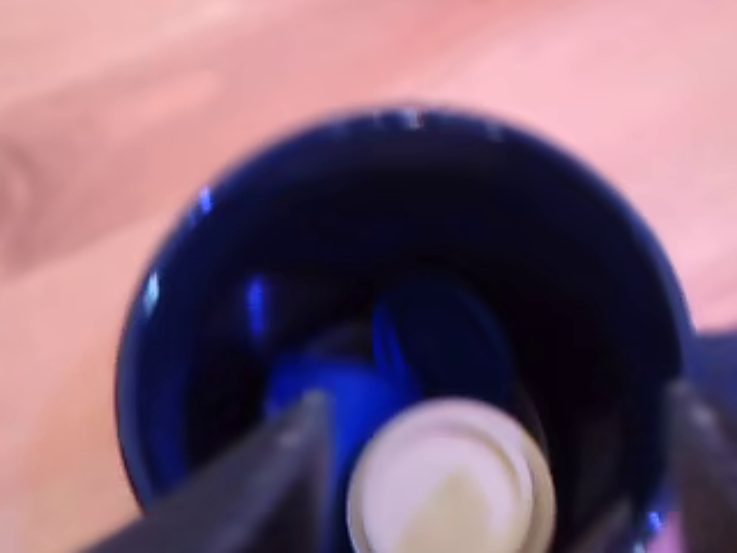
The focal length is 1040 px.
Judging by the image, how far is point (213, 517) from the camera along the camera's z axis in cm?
9.8

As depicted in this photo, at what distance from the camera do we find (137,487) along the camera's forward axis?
0.140 m

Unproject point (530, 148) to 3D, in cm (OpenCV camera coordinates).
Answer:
(2.5, -2.0, 15.8)

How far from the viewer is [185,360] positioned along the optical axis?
16.2 centimetres

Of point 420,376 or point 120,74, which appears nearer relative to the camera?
point 420,376

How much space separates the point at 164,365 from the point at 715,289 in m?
0.149

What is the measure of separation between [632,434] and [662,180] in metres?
0.111

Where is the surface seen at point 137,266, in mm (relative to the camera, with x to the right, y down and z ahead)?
(-54, -3, 252)

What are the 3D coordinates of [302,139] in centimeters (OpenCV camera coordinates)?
(-1.0, -2.1, 15.8)

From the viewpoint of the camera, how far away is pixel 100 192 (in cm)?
25.9

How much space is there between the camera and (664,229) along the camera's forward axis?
0.836ft

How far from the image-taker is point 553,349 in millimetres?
195

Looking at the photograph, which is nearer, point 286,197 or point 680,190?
point 286,197

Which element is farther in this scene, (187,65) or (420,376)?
(187,65)

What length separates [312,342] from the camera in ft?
0.683

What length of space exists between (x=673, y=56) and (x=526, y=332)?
11.3 centimetres

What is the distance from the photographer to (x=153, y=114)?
26.6 cm

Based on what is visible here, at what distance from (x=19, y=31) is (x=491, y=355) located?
0.157m

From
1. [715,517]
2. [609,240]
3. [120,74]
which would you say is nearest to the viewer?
[715,517]

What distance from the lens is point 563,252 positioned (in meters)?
0.171

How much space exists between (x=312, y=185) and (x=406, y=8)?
0.126m

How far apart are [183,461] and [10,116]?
14.4 cm

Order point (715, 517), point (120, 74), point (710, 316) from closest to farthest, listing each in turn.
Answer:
1. point (715, 517)
2. point (710, 316)
3. point (120, 74)
